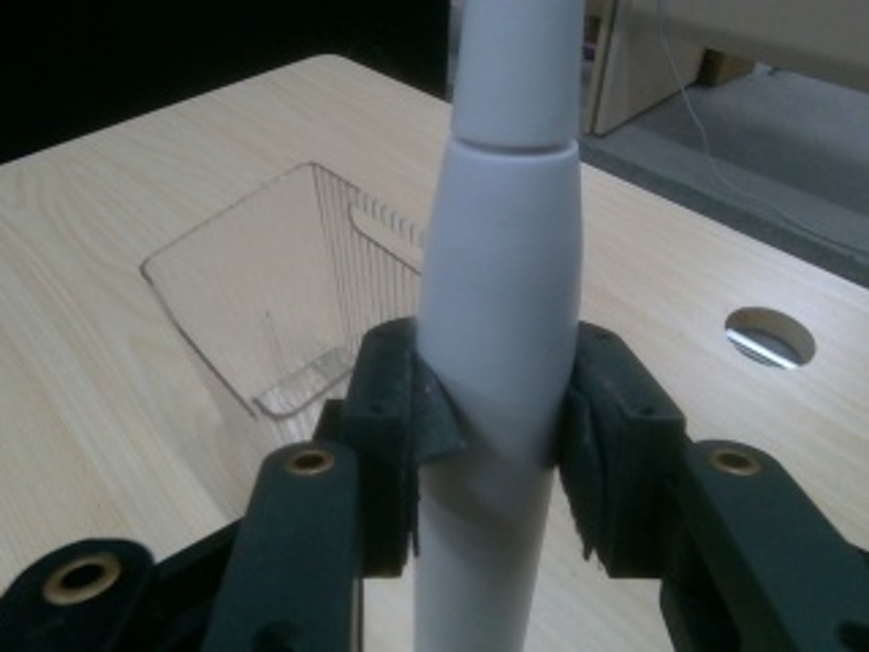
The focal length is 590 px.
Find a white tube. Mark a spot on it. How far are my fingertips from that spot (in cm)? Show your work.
Where the fingertips would meet: pixel (477, 360), depth ≈ 11.2 cm
White tube: pixel (501, 256), depth ≈ 7.8 cm
Forward = object depth − fingertip depth = 7.8 − 11.2 = -3.4 cm
Right of the fingertips ≈ 0.0 cm
Down from the fingertips ≈ -1.6 cm
Straight-line distance = √(forward² + right² + down²) = √((-3.4)² + 0.0² + (-1.6)²) = 3.8 cm
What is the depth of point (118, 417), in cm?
31.5
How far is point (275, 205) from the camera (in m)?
0.267
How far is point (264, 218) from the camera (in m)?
0.267
